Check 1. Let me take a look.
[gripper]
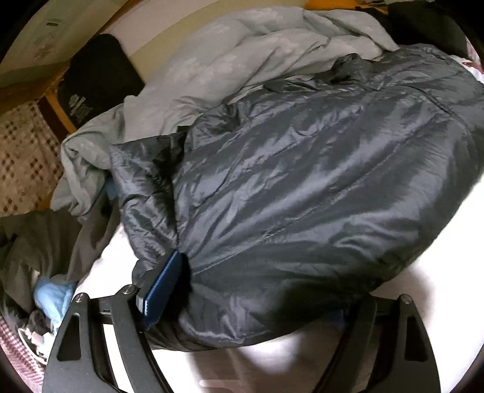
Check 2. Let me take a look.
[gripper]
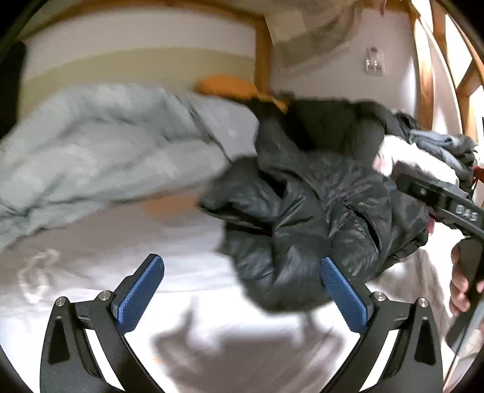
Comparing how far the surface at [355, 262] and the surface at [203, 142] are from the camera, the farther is the surface at [203, 142].
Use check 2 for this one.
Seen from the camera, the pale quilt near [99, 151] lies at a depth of 27.7 cm.
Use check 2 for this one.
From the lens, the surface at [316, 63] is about 73.7 cm away.
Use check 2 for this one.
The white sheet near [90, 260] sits 20.2 cm from the camera.
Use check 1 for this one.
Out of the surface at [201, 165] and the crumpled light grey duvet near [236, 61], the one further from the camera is the crumpled light grey duvet near [236, 61].
